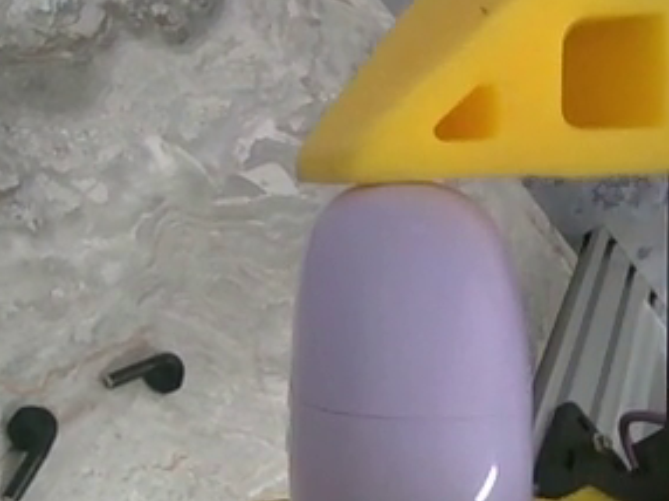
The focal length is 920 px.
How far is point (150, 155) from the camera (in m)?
0.423
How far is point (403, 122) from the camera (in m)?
0.083
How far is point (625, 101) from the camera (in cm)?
8.9
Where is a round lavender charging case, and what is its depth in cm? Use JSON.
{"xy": [412, 453], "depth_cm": 6.7}
